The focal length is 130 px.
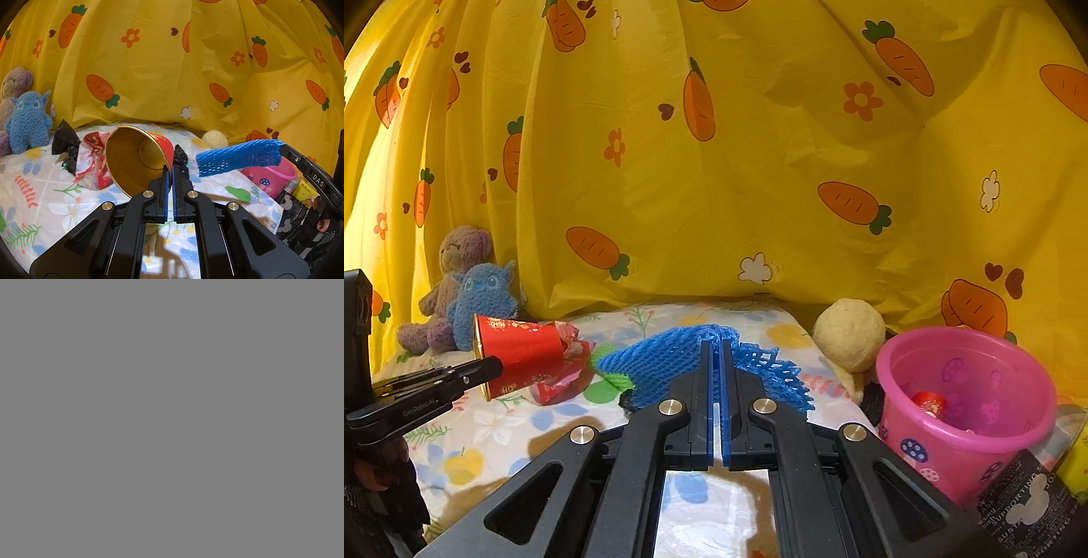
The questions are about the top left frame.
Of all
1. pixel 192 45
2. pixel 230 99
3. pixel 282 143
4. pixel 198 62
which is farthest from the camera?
pixel 230 99

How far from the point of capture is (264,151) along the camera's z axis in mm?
175

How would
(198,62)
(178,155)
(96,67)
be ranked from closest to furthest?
1. (178,155)
2. (96,67)
3. (198,62)

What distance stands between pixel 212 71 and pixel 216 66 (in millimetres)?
35

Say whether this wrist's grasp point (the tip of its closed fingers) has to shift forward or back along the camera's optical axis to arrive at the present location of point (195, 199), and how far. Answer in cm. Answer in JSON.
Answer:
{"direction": "back", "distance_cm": 5.9}

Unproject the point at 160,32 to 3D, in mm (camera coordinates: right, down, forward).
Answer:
(-32, -347, 331)

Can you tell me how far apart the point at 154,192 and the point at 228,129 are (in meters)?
0.748

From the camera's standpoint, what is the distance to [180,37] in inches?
13.59

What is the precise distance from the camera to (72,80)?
288mm

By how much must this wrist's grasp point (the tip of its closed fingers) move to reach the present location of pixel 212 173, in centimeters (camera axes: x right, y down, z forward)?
(6.8, 2.4, 6.8)

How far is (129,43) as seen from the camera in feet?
1.228

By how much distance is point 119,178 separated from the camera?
0.131 metres

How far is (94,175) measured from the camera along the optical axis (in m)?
0.223

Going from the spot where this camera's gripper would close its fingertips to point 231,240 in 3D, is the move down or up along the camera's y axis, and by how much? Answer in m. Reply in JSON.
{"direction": "down", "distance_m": 0.018}

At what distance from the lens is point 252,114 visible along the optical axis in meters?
0.613

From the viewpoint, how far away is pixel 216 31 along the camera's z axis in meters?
0.430

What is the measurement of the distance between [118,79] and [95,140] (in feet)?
0.914

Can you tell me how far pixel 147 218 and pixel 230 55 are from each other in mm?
690

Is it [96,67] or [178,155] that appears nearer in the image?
[178,155]

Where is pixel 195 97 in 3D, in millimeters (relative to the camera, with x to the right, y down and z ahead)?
(107, -170, 542)

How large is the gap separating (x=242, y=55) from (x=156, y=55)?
435 millimetres

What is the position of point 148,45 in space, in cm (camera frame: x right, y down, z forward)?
(-7.4, -31.2, 36.3)

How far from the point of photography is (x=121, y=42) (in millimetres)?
369

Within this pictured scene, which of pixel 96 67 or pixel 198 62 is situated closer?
pixel 96 67

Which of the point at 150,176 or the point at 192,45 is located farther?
the point at 192,45

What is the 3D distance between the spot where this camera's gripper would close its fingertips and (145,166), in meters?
0.047

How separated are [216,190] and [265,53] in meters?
0.639
